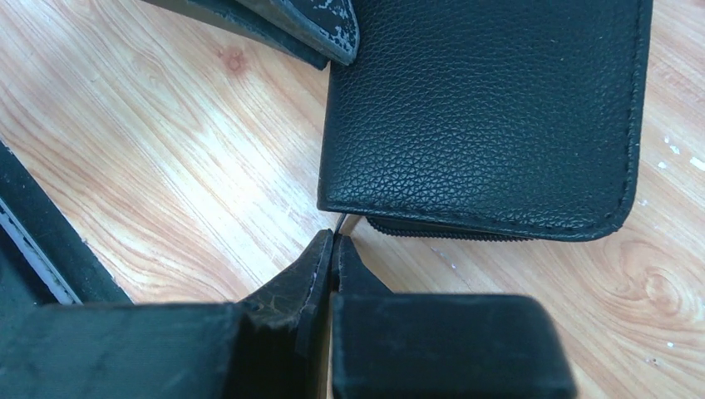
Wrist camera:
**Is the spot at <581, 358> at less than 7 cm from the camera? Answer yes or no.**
no

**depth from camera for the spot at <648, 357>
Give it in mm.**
~132 mm

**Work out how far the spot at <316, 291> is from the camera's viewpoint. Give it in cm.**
~8.6 cm

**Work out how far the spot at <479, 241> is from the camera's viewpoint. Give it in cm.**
~14.5 cm

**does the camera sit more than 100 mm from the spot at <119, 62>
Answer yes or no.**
yes

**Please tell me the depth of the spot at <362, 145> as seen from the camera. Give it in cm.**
~12.9 cm

